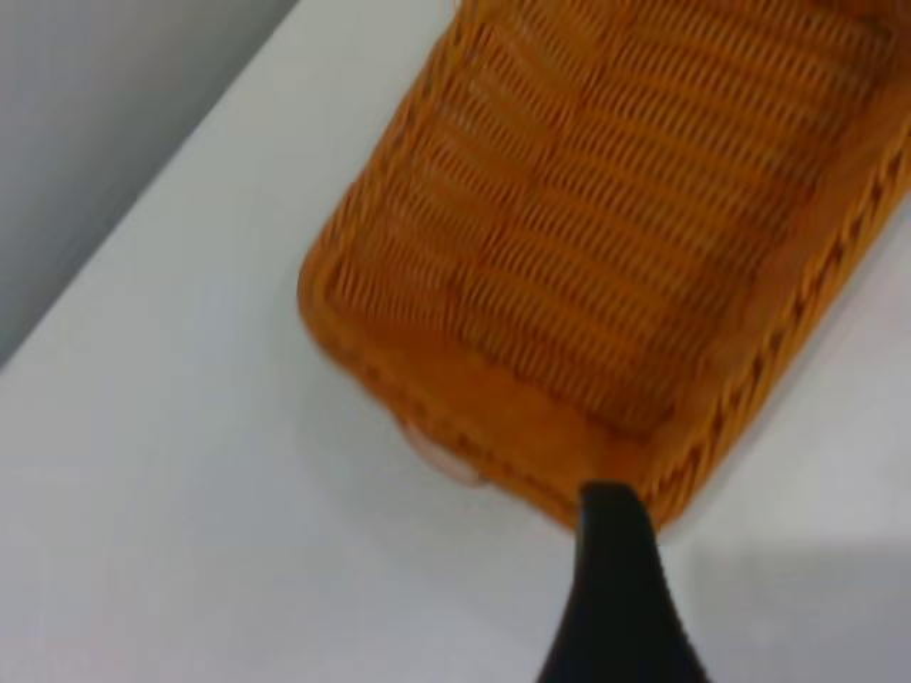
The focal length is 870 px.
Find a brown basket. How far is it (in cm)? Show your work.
Pixel: (615, 202)
Opposite edges: (426, 66), (817, 318)
Span in pixels = √((817 − 426)² + (318 − 66)²) = 465 px
Actual span ≈ 20.3 cm
Depth = focal length × actual span ÷ span in pixels = 870 × 20.3 ÷ 465 = 38.0 cm
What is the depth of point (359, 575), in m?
0.435
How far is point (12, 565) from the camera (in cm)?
52.9
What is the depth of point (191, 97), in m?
0.608
